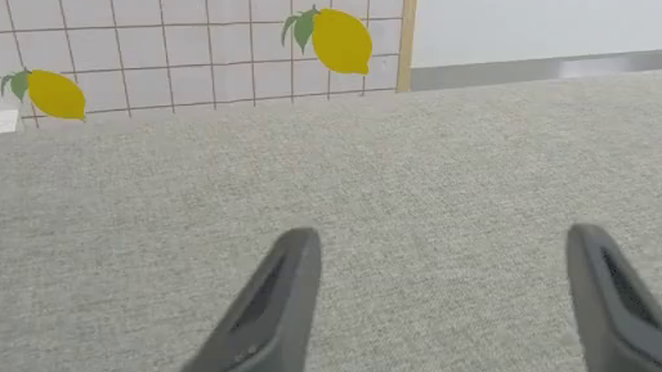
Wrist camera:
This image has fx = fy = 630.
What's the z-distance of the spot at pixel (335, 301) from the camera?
6.9 inches
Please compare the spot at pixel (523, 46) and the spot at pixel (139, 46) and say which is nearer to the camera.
The spot at pixel (139, 46)
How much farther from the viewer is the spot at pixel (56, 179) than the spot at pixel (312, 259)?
5.2 inches
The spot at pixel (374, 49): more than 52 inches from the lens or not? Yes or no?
No
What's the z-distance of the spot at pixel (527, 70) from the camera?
44.6 inches
